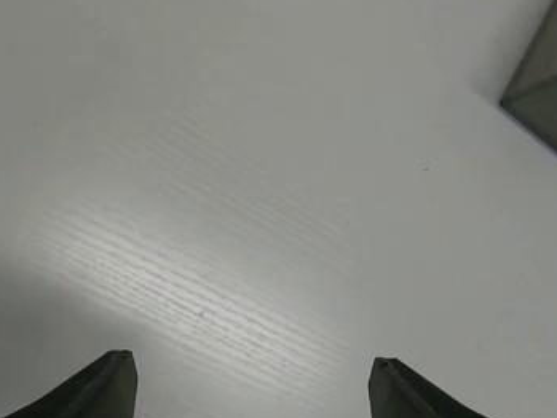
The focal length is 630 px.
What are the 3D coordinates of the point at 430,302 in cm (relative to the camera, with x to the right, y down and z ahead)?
(9.4, 5.8, 38.8)

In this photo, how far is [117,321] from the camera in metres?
0.327

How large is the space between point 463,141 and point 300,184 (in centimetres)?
11.5

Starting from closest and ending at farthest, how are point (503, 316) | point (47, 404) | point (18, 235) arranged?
point (47, 404)
point (18, 235)
point (503, 316)

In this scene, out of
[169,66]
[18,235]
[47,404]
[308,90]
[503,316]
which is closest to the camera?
[47,404]

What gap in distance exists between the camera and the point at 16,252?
31.5cm

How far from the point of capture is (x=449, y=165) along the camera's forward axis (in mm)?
404

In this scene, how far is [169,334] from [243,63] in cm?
15.8

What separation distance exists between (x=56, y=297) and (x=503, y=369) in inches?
11.00

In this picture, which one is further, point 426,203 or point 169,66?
point 426,203

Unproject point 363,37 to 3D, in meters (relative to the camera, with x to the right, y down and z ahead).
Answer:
(0.051, -0.102, 0.394)

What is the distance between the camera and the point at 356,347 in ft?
1.212

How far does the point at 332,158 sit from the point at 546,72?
13.5 cm

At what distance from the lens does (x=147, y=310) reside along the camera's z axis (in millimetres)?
333

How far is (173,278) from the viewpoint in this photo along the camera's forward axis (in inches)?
13.36

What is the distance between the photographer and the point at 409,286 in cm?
38.5

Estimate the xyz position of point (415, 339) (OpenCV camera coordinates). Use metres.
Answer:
(0.084, 0.080, 0.383)

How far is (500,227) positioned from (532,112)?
74mm

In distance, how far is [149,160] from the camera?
34.3cm

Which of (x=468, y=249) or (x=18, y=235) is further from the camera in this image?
(x=468, y=249)

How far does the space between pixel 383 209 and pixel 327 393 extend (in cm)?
11.5

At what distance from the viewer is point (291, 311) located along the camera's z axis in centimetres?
35.9

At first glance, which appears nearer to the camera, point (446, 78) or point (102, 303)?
point (102, 303)
